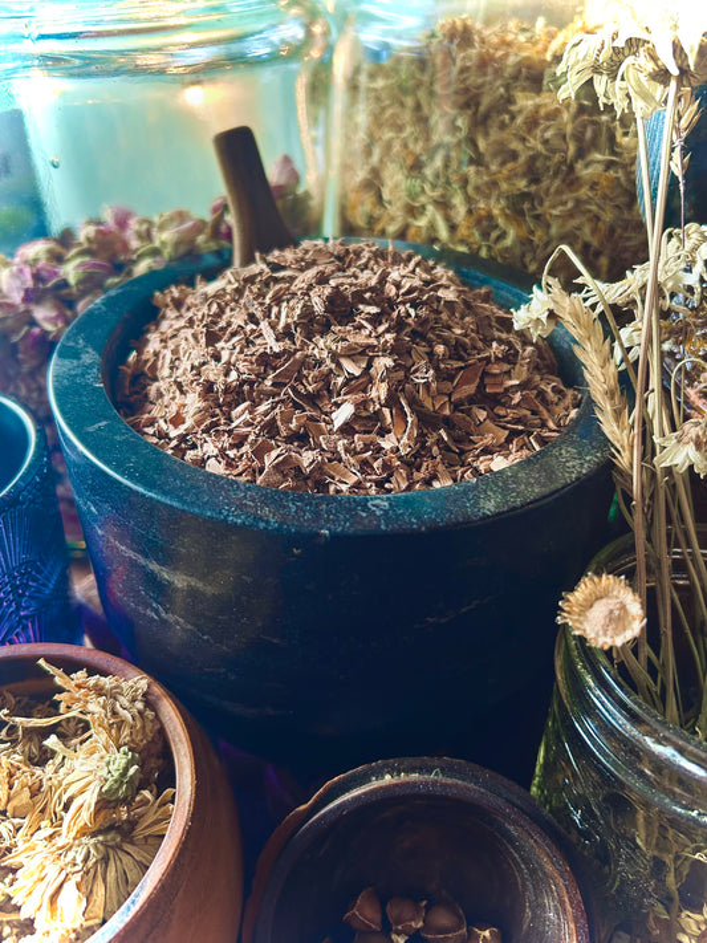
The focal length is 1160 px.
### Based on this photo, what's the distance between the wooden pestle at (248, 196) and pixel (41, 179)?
7.1 cm

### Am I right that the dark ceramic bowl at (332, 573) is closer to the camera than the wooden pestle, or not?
yes

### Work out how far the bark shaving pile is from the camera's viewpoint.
30.1 cm

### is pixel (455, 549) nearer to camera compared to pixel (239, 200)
yes

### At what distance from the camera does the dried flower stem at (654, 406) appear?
25.2 cm

